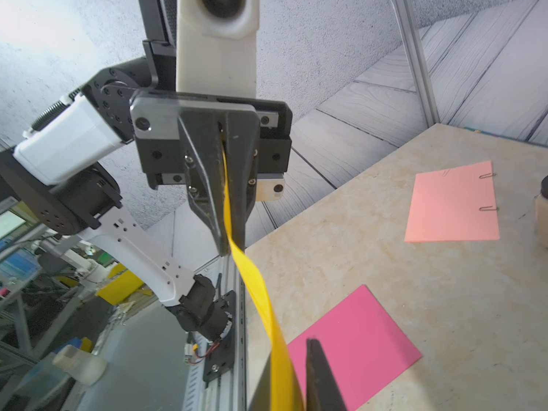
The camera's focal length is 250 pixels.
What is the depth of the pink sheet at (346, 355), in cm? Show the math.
Physical size ~ 13.7 cm
Edge pixels: (318, 320), (376, 392)
Apparent size = sqrt((376 - 318)**2 + (392 - 320)**2) = 92 px
Distance from the camera = focal length * physical size / apparent size = 250 * 13.7 / 92 = 37.2 cm
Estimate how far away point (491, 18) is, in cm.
47.4
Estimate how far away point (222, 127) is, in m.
0.14
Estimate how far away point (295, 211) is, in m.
0.80
